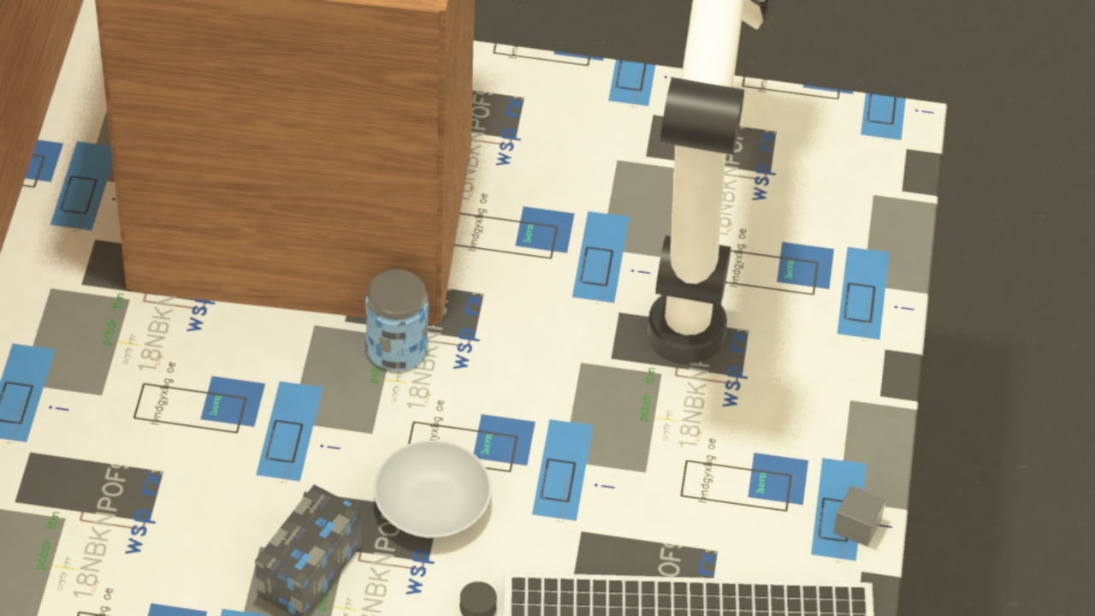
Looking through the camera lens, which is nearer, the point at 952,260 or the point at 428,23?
the point at 428,23

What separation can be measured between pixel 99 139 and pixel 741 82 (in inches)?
33.51

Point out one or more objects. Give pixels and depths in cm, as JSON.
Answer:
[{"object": "block", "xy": [859, 515], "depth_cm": 381.2}, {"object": "box", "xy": [308, 552], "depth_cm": 371.3}]

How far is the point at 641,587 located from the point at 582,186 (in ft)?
2.059

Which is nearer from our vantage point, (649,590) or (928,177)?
(649,590)

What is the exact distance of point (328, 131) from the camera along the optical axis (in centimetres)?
375.4

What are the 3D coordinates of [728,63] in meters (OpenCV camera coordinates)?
(0.201, -0.271, 3.575)

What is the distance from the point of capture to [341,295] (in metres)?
3.995

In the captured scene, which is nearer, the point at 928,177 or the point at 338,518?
the point at 338,518

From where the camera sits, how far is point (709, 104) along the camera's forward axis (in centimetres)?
350.5

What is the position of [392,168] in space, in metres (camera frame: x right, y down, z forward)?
(-0.183, -0.165, 3.793)

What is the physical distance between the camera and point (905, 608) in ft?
15.224

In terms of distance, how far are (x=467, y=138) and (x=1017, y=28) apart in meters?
1.537

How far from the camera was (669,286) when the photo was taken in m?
3.903

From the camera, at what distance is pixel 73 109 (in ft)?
13.849

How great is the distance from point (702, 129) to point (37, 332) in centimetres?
96.5

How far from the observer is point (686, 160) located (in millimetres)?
3591

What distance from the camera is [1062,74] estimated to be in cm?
529.3
